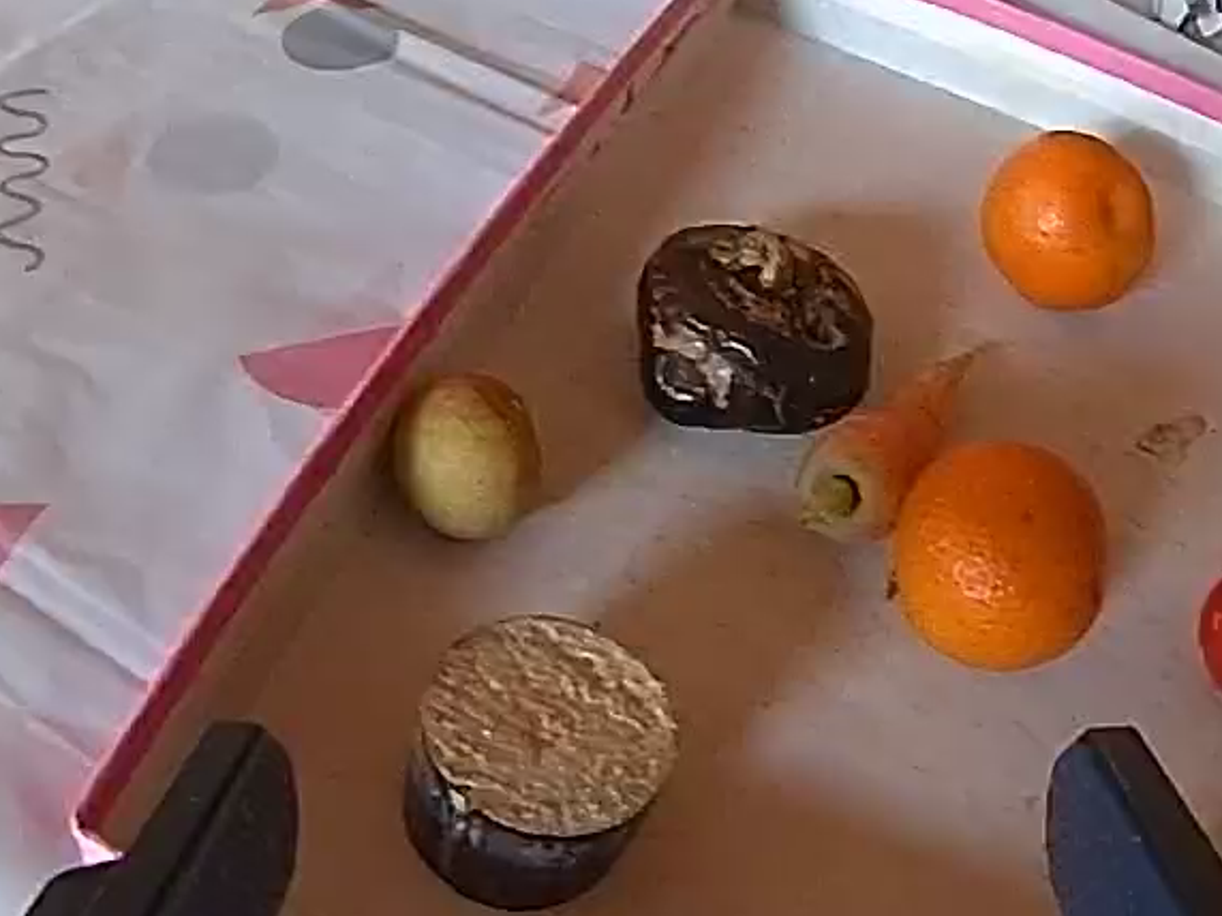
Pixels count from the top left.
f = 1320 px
The wider of the small yellowish fruit at (x=459, y=439) and the orange at (x=994, y=538) in real life is the orange.
The horizontal direction the small yellowish fruit at (x=459, y=439) must move in the image to reach the orange at (x=994, y=538) is right.
Moving the carrot over to the small yellowish fruit at (x=459, y=439) requires a horizontal shift in the frame to the left.
